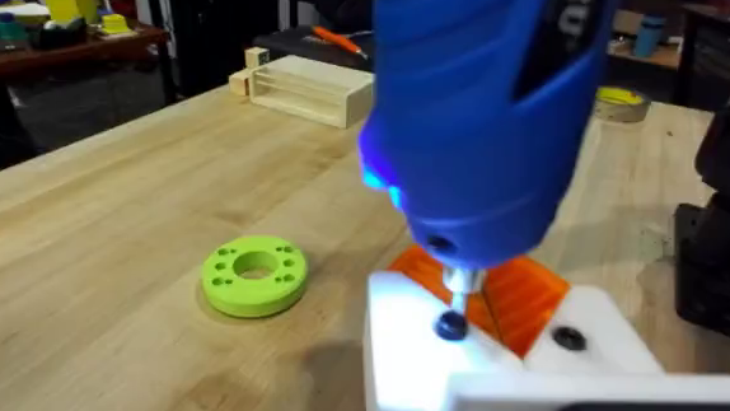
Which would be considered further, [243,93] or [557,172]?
[243,93]

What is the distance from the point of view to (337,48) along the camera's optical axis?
81.5cm

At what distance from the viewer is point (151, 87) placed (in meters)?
3.136

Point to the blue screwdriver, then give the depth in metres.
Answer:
(478, 113), 0.101 metres

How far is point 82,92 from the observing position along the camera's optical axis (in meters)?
3.004

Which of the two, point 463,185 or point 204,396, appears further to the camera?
point 204,396

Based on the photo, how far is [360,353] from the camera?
347mm

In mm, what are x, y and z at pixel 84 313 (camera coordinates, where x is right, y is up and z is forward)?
(-223, -86, 360)

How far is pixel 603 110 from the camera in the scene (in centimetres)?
76.5

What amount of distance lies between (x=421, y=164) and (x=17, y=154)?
164.2 centimetres

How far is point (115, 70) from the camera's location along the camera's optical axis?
338.0 cm

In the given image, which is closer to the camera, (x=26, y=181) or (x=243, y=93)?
(x=26, y=181)

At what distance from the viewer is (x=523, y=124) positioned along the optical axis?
0.101 m

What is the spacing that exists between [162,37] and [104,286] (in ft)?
4.362

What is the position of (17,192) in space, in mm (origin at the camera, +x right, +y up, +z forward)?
(-381, 14, 493)

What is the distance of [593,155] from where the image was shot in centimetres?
65.0

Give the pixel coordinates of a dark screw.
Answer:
(452,326)

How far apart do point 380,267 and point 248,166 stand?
243mm

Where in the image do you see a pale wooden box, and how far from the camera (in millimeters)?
(307, 90), 702 millimeters

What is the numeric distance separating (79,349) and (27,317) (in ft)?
0.200
